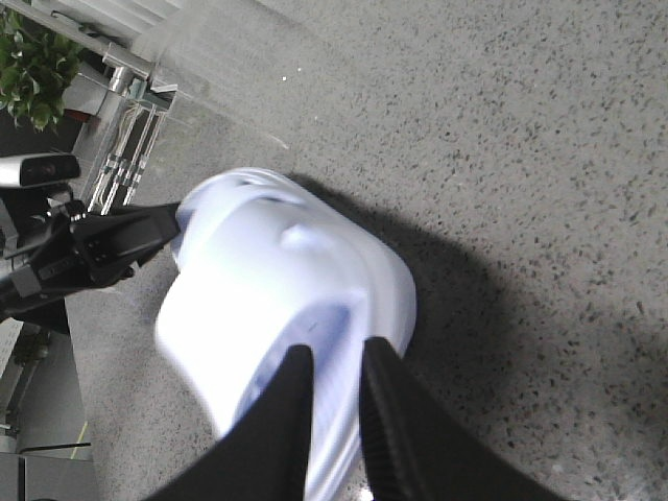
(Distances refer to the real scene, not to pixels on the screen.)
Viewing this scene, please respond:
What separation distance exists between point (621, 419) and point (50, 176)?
419mm

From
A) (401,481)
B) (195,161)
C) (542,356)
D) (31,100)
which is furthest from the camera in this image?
(31,100)

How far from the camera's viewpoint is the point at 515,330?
203 mm

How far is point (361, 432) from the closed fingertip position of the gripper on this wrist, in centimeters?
1.4

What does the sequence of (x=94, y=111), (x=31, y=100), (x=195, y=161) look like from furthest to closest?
(x=94, y=111) → (x=31, y=100) → (x=195, y=161)

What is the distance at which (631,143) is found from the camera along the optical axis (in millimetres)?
192

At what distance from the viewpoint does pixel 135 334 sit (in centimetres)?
58.2

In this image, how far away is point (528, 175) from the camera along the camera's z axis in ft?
0.734

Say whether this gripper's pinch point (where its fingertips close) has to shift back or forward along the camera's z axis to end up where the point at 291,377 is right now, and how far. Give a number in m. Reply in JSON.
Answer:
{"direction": "back", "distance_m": 0.022}

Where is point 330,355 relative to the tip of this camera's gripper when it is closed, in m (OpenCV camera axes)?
(-0.004, 0.018, 0.101)

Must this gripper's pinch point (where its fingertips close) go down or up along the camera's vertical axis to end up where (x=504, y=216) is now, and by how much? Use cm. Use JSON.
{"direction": "up", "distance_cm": 4.2}

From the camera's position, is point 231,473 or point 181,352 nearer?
point 231,473

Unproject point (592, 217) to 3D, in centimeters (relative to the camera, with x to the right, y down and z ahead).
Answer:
(9.6, -0.8, 19.4)

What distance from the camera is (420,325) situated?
0.799 feet

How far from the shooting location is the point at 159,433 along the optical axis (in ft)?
1.444

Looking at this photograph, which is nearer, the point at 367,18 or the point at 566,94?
the point at 566,94

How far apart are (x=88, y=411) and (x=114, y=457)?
150mm

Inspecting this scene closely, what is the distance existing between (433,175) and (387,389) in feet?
0.648

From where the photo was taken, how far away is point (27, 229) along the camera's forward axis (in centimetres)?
38.3

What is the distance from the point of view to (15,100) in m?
1.447

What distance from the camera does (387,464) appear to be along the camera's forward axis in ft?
0.257

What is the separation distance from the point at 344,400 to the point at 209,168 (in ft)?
1.386

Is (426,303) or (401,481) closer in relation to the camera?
(401,481)

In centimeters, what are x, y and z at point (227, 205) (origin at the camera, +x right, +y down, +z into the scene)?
(-7.3, -2.3, 33.8)

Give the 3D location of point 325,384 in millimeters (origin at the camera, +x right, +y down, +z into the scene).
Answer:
(-5, 61, 215)

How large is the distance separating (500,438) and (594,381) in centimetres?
4.2

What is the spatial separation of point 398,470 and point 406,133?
25.6 cm
